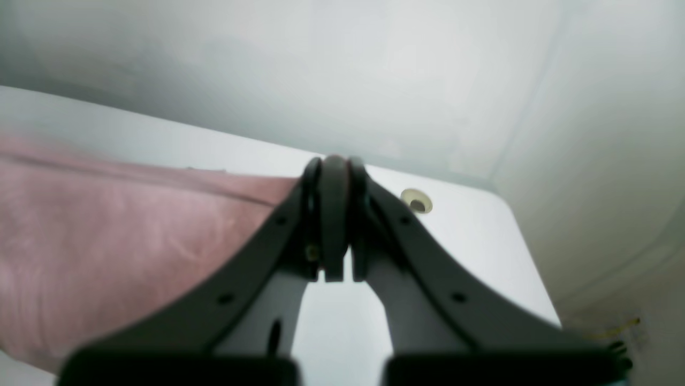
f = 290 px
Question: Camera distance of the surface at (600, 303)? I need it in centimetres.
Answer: ~110.2 cm

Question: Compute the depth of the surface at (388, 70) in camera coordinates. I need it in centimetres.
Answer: ~57.5 cm

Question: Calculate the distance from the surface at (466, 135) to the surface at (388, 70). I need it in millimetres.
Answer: ~235 mm

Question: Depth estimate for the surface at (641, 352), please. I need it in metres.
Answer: ~1.075 m

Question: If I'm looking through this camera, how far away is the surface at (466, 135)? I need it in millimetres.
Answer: ~661 mm

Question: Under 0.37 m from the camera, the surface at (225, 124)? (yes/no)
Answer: No

